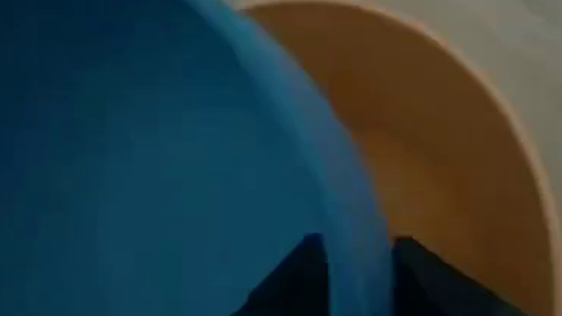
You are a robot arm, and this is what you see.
measured distance pixel [490, 297] to pixel [529, 0] (mm): 213
depth reading for pixel [512, 312] (mm): 68
pixel [490, 297] depth (from camera) (mm): 73
3D dist pixel [512, 312] to pixel [206, 268] (mm): 92
depth reading for pixel [481, 41] (mm): 240
